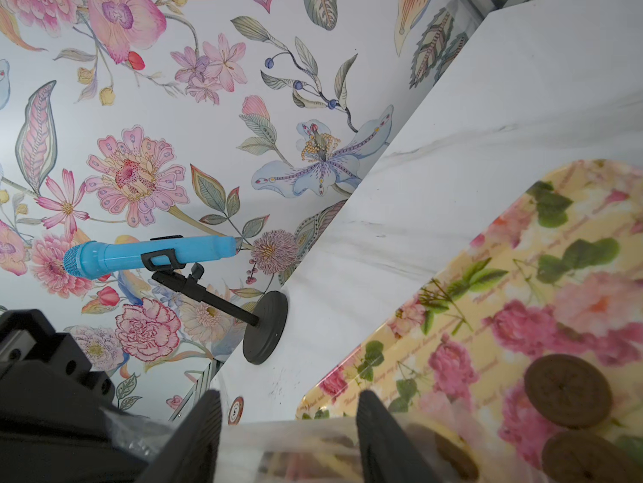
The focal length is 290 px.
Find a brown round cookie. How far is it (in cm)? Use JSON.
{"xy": [565, 384], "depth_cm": 13.3}
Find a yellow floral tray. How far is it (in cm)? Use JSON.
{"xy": [582, 276], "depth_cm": 15.1}
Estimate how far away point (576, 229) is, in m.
0.16
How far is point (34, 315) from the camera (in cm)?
13.5
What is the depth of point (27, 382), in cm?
10.4
